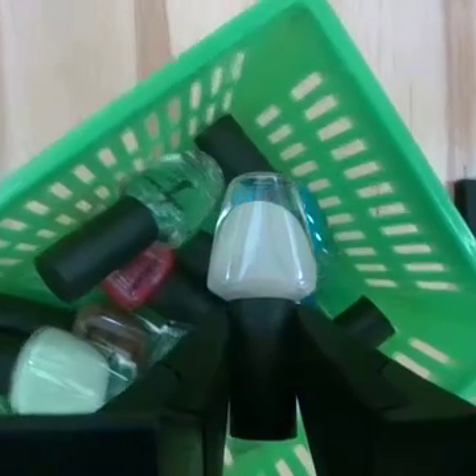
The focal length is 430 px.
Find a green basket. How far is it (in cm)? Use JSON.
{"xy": [278, 72], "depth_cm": 11.6}
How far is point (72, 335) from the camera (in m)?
0.13
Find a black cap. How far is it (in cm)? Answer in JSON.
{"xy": [102, 246], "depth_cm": 12.1}
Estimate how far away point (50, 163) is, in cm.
9.3
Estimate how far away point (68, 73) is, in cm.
14.7
